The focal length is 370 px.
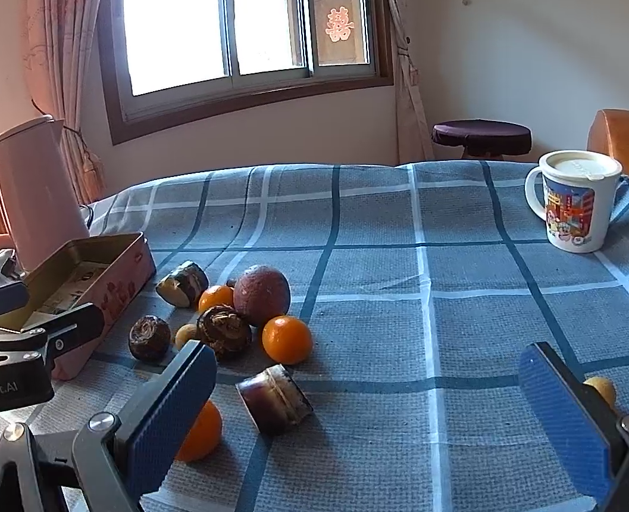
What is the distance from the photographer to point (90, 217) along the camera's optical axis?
630 mm

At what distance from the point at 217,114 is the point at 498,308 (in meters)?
1.436

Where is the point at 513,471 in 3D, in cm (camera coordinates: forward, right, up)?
(15.5, 10.5, -12.2)

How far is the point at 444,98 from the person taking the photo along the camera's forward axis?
2.354m

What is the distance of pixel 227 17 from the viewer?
4.501ft

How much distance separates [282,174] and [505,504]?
0.483m

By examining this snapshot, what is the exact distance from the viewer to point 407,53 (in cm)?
216.5

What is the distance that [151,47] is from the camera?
3.982ft

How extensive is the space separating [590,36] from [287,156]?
2020 mm

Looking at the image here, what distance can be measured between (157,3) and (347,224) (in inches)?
55.06

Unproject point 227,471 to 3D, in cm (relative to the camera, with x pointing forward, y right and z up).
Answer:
(18.8, -5.6, -12.8)

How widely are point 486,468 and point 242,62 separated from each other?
1.803m

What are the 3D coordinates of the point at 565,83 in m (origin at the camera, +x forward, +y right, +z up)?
(1.727, 1.568, 1.105)

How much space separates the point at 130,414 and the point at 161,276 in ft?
1.196

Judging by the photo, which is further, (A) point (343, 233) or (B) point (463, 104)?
(B) point (463, 104)

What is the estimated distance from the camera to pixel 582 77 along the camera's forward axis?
1.626 metres

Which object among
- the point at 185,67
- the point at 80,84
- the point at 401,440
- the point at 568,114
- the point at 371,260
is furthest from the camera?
the point at 568,114

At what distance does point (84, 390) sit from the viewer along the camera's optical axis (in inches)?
9.95

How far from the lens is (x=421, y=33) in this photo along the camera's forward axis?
221.9cm

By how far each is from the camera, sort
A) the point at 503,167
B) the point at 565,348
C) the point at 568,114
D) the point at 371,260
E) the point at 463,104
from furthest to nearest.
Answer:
the point at 463,104, the point at 568,114, the point at 503,167, the point at 371,260, the point at 565,348

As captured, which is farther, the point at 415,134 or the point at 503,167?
the point at 415,134

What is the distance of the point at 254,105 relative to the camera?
5.083 feet

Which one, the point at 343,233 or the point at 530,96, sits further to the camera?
the point at 530,96
